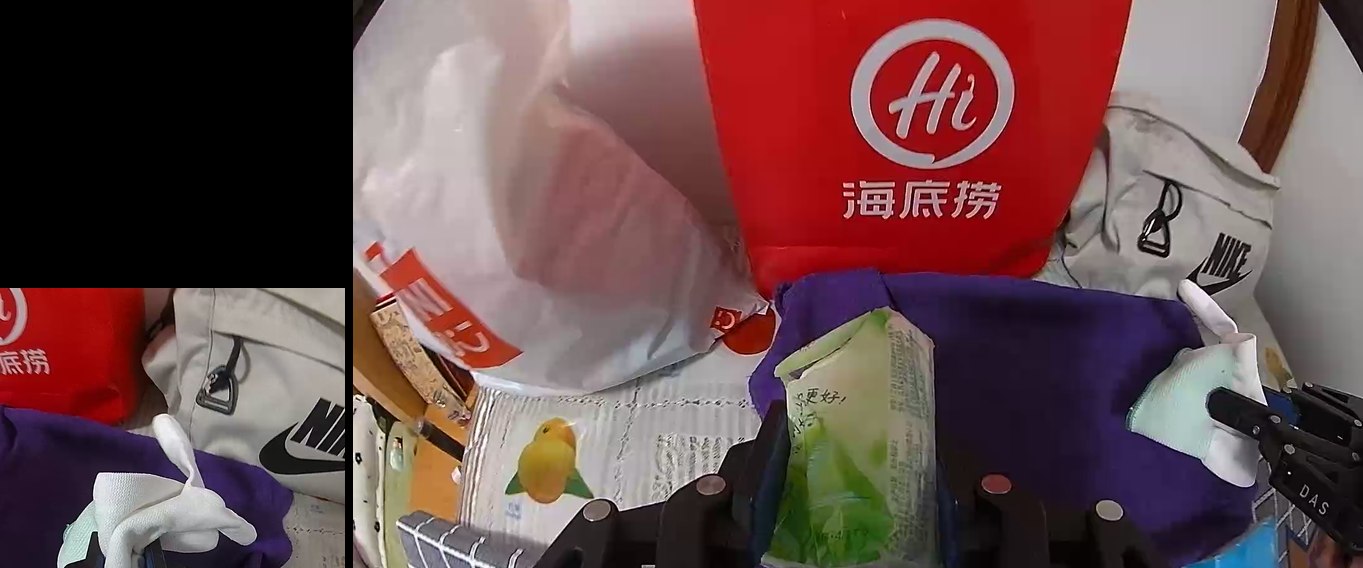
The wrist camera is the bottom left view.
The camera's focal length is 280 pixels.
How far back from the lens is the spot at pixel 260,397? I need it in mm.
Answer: 211
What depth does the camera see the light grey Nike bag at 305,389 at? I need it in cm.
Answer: 19.8
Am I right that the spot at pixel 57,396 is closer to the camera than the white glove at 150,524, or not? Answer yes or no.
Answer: No
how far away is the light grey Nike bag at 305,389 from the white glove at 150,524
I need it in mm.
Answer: 166
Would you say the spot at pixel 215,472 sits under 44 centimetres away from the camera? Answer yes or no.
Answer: Yes
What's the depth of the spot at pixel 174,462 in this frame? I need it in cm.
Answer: 14.2
